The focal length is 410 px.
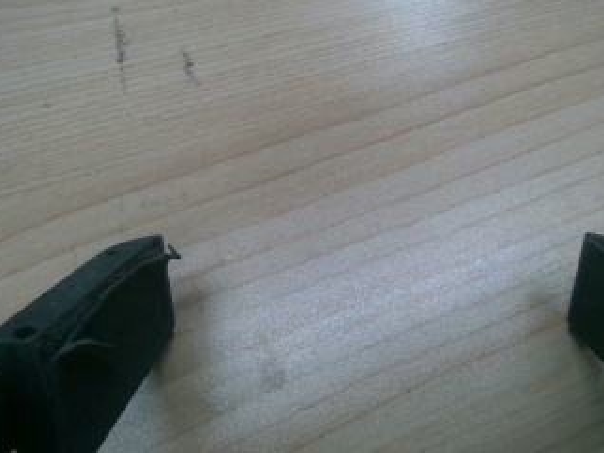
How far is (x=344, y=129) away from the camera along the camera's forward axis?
123 mm

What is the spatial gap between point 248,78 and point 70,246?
73 millimetres

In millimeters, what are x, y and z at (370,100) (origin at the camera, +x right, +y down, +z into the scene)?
(22, -39, 128)

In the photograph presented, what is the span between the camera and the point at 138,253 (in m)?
0.08

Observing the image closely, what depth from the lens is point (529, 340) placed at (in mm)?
94

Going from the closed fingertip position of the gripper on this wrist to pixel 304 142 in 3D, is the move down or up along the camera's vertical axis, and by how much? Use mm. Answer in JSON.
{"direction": "up", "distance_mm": 32}

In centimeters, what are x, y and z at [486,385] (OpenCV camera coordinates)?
(4.2, 3.6, 9.0)

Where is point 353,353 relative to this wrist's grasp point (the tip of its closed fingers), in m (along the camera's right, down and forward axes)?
(-0.004, 0.022, -0.018)

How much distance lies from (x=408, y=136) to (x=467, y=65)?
0.122 feet

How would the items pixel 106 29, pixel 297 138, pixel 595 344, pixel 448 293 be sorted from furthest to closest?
pixel 106 29 > pixel 297 138 > pixel 448 293 > pixel 595 344

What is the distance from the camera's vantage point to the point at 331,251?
0.11m

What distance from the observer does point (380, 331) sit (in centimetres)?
9.7

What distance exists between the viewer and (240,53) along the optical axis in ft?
0.46

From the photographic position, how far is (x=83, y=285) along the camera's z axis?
0.07 metres

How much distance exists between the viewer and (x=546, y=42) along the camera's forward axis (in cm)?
13.5

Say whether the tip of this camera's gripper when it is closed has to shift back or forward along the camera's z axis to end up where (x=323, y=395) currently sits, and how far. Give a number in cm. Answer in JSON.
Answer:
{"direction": "back", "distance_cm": 2.1}

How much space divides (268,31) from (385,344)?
0.11 meters

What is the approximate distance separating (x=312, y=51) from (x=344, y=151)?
0.04 m

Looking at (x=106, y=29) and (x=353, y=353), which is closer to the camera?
(x=353, y=353)

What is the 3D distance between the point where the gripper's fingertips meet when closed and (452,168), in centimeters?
3.6

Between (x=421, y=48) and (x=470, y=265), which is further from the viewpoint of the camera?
(x=421, y=48)

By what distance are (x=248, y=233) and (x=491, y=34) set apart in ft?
0.36

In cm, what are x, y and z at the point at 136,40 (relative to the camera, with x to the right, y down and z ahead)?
(-5.7, -6.4, 14.5)

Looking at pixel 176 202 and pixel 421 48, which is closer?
pixel 176 202

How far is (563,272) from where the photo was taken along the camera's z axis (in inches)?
3.96

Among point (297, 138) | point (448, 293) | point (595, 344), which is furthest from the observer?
point (297, 138)

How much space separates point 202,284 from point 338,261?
0.114ft
